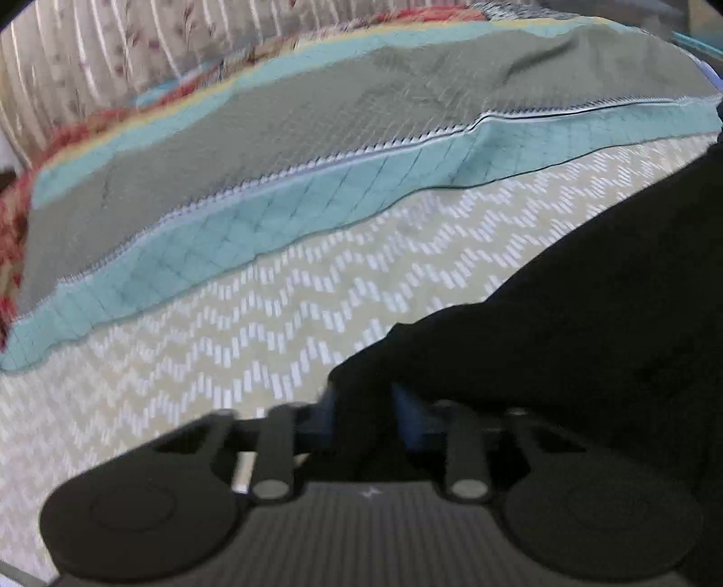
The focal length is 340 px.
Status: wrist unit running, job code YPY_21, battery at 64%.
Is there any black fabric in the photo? Yes, there is.
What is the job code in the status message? YPY_21
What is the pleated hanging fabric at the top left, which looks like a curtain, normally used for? Covering a window
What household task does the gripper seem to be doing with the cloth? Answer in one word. Folding
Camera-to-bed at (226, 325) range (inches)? 8.9 inches
